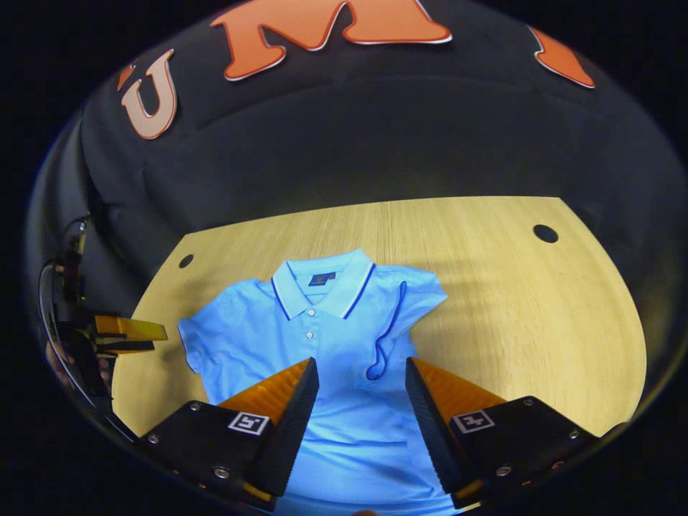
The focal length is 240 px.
Question: How distant is the shirt at pixel column 327, row 344 from pixel column 341, row 402? Round it.
Answer: 3 inches

Question: What's the camera depth reading for the shirt at pixel column 327, row 344? Round it.
Answer: 10 inches

Question: Which one is closer to the lens, pixel column 360, row 266 or pixel column 379, row 404, in this image?
Answer: pixel column 379, row 404

Question: What's the depth of the table at pixel column 527, row 315 in this frame? Round it.
Answer: 8 inches

Question: Say which is nearer to the lens: pixel column 408, row 199 or pixel column 422, row 94.
Answer: pixel column 422, row 94

Question: Between the table at pixel column 527, row 315 and pixel column 360, row 266, what's the distance? Round it.
Answer: 10 inches

